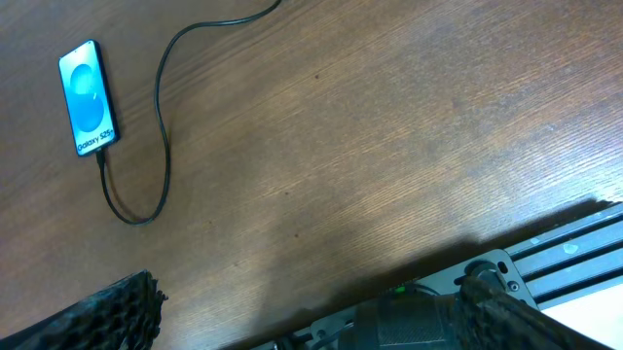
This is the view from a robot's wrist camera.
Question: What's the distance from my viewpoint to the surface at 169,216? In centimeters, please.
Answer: The camera is 40.5 centimeters from the surface at 169,216.

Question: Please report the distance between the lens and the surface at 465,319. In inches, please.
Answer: I'd say 3.5 inches.

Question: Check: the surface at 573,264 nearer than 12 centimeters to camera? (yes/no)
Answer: No

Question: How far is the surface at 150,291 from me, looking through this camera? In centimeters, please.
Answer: Its depth is about 9.1 centimeters.

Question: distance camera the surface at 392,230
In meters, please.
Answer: Close to 0.331 meters.

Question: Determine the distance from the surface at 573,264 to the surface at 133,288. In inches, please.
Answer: Around 13.6 inches.

